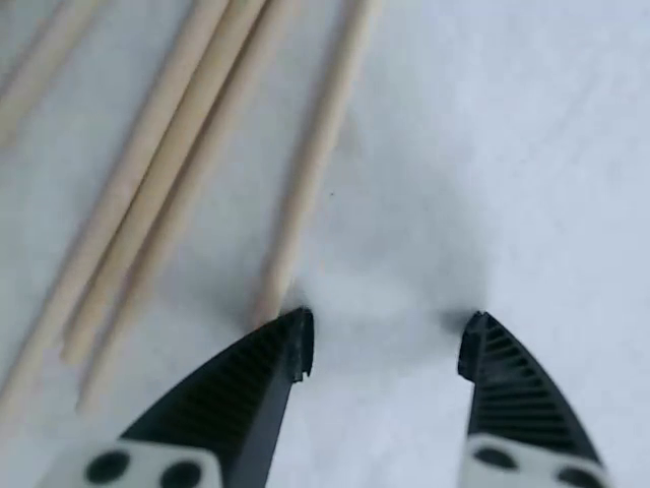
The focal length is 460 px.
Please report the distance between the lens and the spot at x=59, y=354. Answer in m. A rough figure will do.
Maybe 0.13 m.

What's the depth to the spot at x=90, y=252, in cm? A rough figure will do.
That's 12 cm.

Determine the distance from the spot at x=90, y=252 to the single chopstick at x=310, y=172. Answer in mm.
62 mm

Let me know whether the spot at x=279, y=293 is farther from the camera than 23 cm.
nope

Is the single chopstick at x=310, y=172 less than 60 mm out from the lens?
nope

